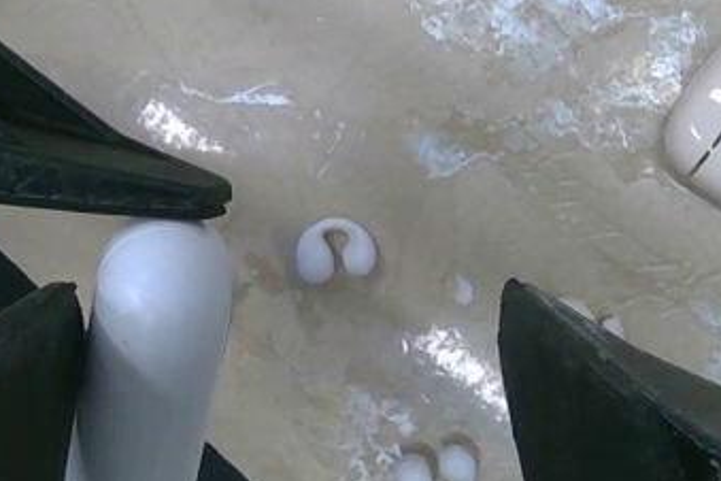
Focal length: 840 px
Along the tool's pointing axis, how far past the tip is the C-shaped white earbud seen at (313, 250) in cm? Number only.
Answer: 9.3
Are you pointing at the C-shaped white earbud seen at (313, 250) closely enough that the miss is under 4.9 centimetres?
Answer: No
